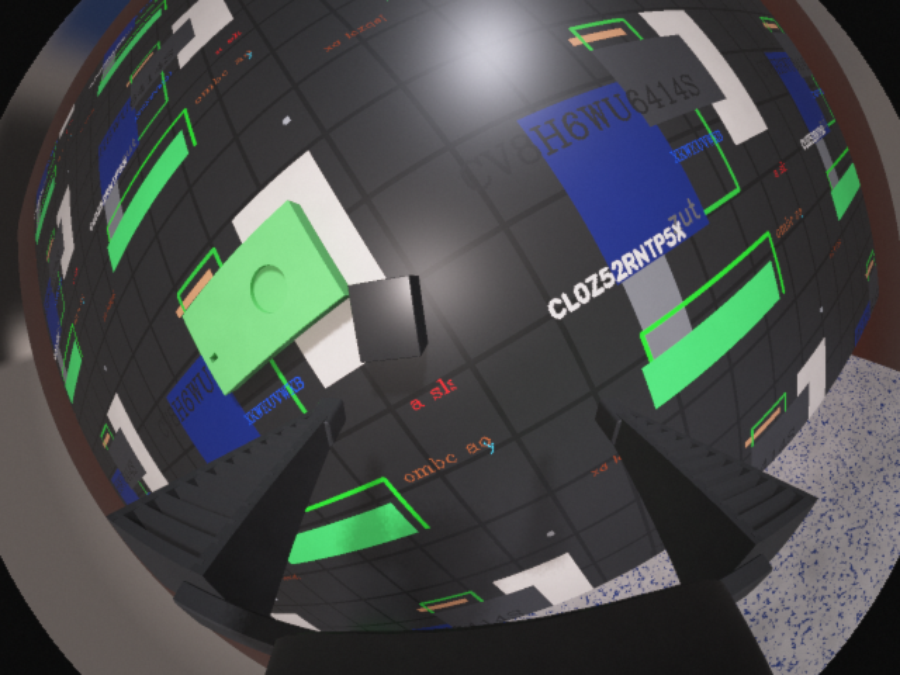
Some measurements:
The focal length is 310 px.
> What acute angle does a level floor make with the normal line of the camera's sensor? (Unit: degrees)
approximately 79 degrees
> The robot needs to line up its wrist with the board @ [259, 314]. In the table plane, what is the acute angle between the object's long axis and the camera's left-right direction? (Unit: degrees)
approximately 33 degrees
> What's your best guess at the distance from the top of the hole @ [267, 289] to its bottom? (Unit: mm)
approximately 4 mm
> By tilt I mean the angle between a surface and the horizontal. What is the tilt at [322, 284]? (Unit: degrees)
approximately 0 degrees
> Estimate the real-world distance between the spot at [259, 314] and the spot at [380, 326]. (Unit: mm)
approximately 82 mm
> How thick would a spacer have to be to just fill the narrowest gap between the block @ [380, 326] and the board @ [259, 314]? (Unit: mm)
approximately 8 mm
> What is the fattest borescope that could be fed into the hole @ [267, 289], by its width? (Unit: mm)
approximately 28 mm
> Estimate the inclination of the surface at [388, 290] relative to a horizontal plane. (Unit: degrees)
approximately 0 degrees
